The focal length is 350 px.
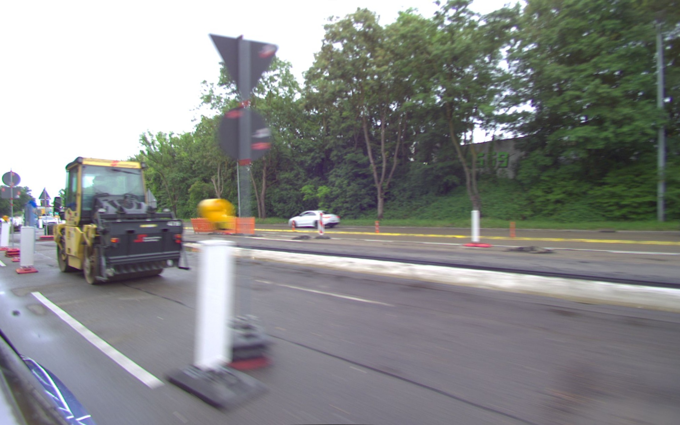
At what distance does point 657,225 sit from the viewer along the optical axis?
16995mm

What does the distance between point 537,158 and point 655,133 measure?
5905mm

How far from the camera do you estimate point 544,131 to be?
22.3m

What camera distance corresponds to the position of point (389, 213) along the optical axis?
30.3 meters

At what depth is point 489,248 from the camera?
39.2 ft

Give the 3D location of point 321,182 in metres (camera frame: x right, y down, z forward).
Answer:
(-1.39, -3.05, 38.22)

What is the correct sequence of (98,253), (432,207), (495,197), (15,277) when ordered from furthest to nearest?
(432,207)
(495,197)
(15,277)
(98,253)

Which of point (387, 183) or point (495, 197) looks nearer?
point (495, 197)

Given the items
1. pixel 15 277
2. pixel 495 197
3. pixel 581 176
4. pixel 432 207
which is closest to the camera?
pixel 15 277

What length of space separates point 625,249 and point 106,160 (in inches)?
590

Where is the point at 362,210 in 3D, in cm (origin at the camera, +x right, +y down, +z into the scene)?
(251, -3, 3216)

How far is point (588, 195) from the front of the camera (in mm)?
20436

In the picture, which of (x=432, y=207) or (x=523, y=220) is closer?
(x=523, y=220)

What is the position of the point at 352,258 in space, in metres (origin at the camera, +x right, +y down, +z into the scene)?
(0.53, 1.42, 10.86)

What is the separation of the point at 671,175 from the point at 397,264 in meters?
17.5

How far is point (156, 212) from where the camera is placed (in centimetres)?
833

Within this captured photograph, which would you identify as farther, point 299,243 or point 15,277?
point 299,243

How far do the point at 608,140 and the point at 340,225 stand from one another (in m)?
16.8

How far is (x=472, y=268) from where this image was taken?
8452 mm

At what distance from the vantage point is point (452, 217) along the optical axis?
973 inches

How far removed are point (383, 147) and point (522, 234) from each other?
12511 mm

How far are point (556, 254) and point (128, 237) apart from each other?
36.1 ft

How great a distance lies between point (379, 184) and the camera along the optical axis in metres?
28.3
